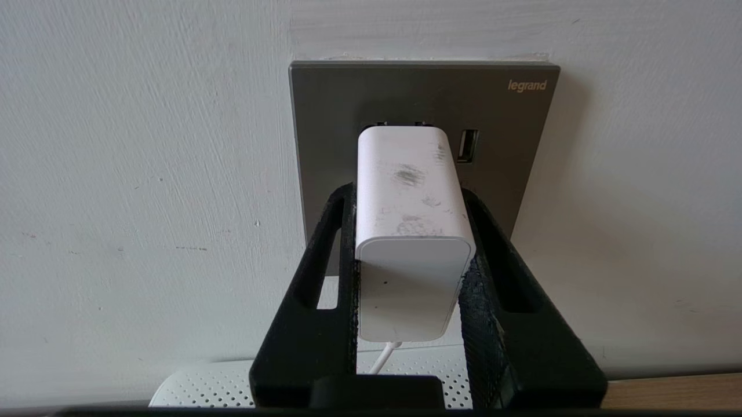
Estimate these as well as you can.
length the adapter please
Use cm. 7.2 centimeters
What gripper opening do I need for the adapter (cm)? 3.0 centimeters
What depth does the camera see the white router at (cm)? 19.7 centimeters
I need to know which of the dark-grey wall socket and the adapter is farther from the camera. The dark-grey wall socket
